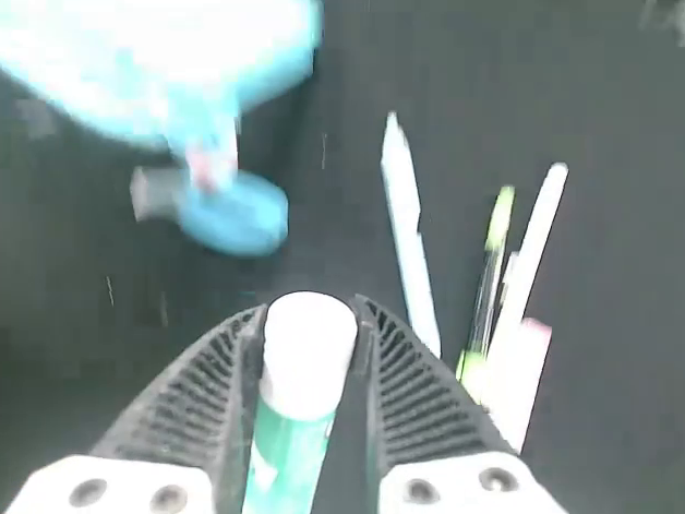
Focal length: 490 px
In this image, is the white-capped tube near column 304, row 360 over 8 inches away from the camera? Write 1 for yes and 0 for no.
0
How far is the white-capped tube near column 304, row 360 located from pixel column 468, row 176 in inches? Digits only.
9
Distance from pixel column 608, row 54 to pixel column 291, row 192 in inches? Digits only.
11
